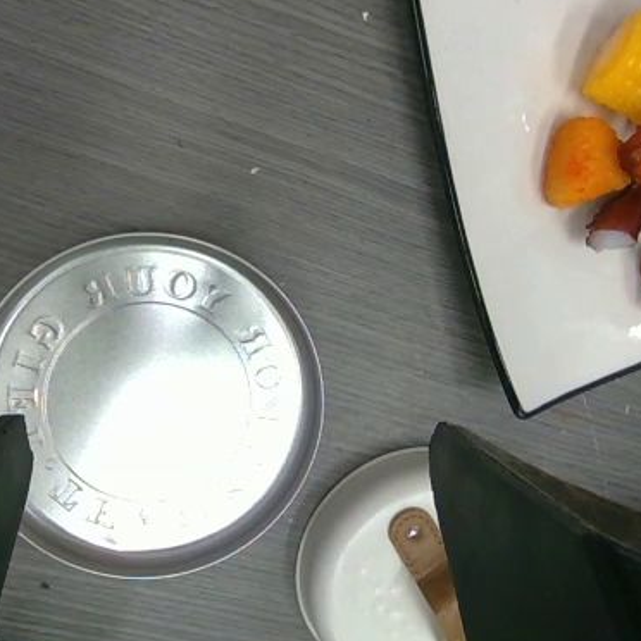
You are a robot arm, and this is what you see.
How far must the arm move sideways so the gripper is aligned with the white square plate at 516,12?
0.108 metres to the right
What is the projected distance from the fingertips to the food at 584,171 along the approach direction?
0.137 metres
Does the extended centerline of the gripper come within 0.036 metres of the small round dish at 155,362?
No
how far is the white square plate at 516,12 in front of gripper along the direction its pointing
0.183 metres
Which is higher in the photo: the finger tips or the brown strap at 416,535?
The finger tips
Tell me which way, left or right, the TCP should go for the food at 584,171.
Right
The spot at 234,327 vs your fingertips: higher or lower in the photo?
Higher
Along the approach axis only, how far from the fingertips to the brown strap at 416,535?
0.036 metres
